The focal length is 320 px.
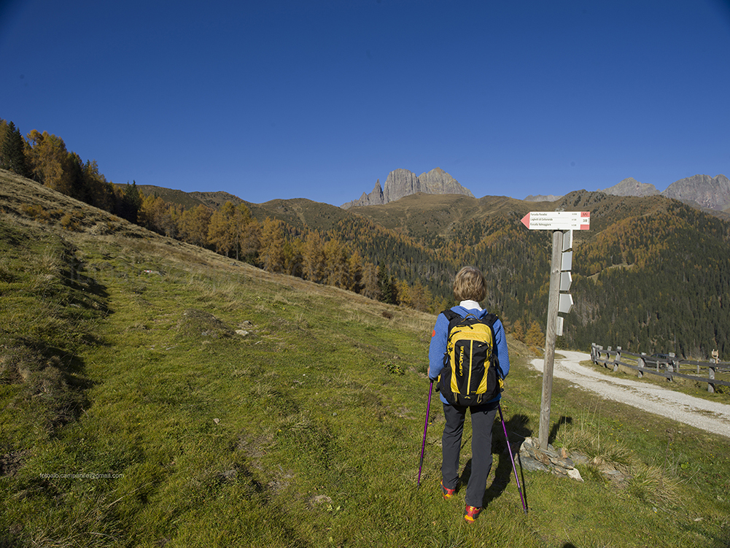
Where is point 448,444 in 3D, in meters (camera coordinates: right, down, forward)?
(1.14, 2.31, 4.33)

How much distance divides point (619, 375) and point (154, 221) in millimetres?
87031

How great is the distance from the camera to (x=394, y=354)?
13.1 m

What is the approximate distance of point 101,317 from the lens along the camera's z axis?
9547 millimetres

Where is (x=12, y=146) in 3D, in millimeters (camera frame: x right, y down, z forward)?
(-57326, -20727, 51938)

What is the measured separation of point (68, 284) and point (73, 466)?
32.8ft

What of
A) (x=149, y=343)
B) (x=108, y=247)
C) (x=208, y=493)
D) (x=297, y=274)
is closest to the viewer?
(x=208, y=493)

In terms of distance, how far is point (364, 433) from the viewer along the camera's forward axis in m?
5.93

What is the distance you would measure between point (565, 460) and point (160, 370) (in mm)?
8348

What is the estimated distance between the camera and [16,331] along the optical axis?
645 cm

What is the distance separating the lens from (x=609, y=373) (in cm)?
2156

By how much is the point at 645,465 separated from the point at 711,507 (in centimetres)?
88

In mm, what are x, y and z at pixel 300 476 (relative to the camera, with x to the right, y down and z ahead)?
(-924, 2875, 4551)

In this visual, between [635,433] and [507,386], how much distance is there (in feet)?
17.3

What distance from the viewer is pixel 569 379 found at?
18406 millimetres

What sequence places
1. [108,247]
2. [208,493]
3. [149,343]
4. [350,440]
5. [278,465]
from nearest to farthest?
[208,493] < [278,465] < [350,440] < [149,343] < [108,247]

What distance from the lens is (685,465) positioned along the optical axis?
22.5 ft

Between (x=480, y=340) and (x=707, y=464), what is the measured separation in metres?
7.80

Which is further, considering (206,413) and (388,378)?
(388,378)

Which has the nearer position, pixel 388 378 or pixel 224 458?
pixel 224 458

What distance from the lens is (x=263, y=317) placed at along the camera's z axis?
1356cm

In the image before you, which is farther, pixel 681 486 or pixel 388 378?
pixel 388 378

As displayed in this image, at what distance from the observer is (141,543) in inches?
124
